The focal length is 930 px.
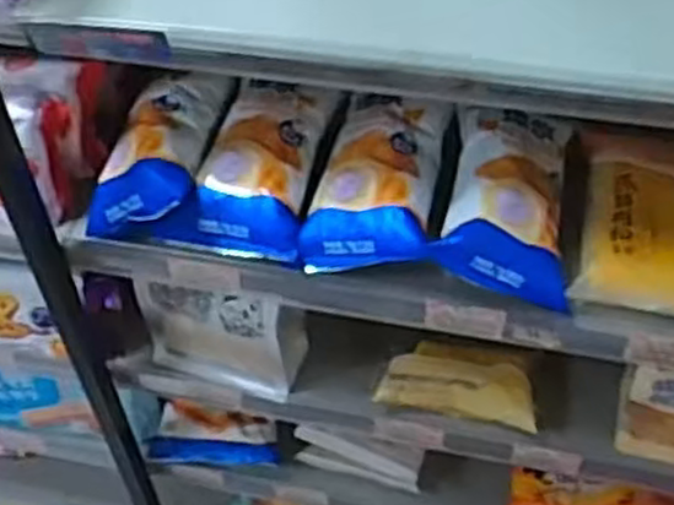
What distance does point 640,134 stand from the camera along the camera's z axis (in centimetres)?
74.8

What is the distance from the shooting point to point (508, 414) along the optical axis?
31.94 inches

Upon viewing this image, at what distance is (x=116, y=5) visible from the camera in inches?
25.61

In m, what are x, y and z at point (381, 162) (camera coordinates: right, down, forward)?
(0.032, -0.067, 0.695)

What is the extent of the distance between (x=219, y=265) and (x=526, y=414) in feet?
0.993

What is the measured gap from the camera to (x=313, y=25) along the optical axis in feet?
2.331

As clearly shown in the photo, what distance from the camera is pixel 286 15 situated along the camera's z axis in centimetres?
70.6

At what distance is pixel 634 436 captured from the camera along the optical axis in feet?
2.615

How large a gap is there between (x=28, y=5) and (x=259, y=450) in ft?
1.724

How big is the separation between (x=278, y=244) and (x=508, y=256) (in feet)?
0.550

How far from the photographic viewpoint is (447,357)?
815mm

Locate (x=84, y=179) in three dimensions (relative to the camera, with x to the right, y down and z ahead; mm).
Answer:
(-210, -61, 765)

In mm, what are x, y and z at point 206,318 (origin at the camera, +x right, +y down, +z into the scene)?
(-112, 56, 797)

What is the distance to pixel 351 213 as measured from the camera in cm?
67.4

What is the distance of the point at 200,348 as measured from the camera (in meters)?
0.851

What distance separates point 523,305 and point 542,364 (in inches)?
6.60

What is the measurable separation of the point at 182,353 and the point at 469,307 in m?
0.312
